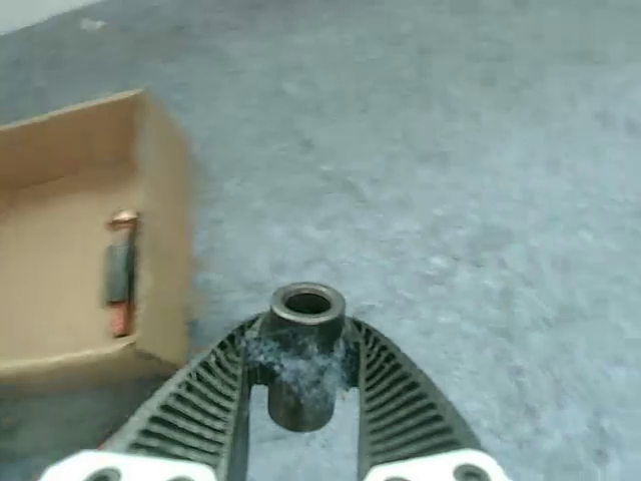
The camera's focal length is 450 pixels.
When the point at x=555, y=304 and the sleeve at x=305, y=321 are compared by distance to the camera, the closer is the sleeve at x=305, y=321.
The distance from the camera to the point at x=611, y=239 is 21 centimetres.
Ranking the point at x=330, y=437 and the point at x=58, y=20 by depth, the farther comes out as the point at x=58, y=20.
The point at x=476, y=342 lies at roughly 21 centimetres from the camera.
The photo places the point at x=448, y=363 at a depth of 21 centimetres.
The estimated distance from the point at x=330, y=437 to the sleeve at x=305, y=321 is 12 centimetres.
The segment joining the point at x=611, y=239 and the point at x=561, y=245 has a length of 2 centimetres.
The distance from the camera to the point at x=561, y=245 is 22 centimetres.
